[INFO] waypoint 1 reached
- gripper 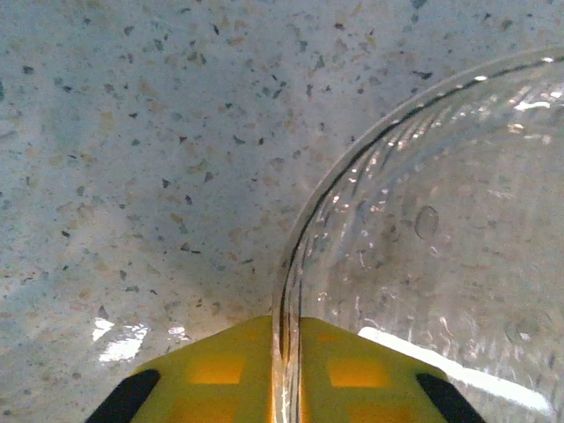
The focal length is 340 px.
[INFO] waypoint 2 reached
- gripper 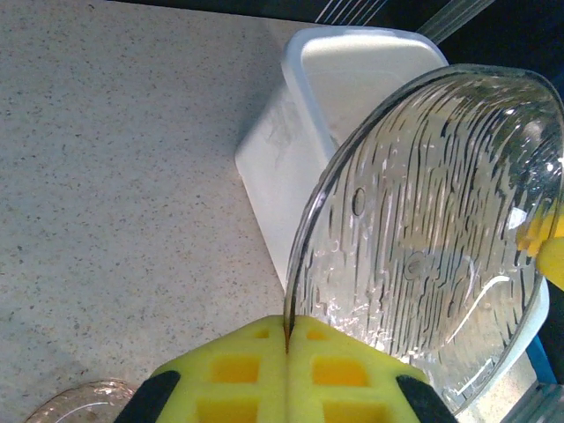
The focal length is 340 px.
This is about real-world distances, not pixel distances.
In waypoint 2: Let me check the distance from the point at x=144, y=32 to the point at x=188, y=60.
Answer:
5.8 centimeters
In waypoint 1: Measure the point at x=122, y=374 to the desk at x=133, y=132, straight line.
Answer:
6.6 centimeters
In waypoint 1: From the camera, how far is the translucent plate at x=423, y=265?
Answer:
9.8 centimeters
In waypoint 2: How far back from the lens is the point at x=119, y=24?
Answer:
39.5 centimeters
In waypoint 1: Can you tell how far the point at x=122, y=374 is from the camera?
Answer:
9.5 centimeters
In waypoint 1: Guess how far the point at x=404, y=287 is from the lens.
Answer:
9.9 centimeters
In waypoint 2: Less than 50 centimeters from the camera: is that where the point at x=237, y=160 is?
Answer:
yes
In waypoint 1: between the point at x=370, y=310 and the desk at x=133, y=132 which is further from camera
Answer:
the point at x=370, y=310
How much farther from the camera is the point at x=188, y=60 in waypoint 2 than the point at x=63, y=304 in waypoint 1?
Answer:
34.2 centimeters
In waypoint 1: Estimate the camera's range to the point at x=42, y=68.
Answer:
7.1 centimeters
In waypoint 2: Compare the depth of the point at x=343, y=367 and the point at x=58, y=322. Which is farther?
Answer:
the point at x=58, y=322
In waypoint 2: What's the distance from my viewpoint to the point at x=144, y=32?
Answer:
40.9 centimeters
